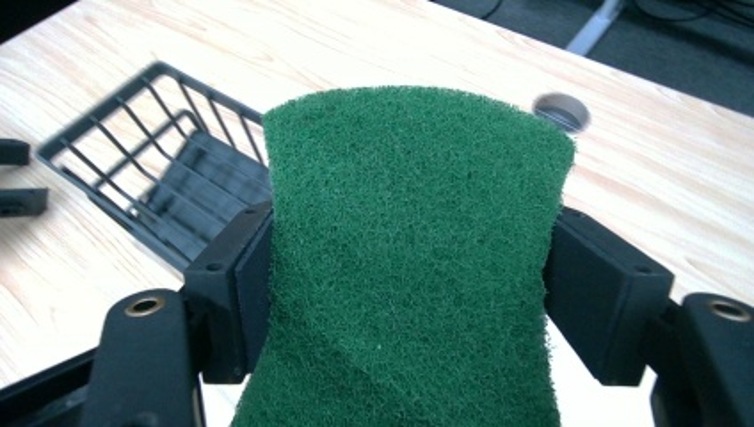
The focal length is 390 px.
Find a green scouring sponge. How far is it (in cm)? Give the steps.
Position in the image: (420, 171)
Edge pixels: (272, 252), (541, 268)
Span in pixels = √((541 − 272)² + (268 − 252)²) = 269 px
Actual span ≈ 5.9 cm
Distance = focal length × actual span / span in pixels = 390 × 5.9 / 269 = 8.6 cm
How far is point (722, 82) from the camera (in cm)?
131.4
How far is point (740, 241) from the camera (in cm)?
28.4
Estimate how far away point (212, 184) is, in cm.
26.4
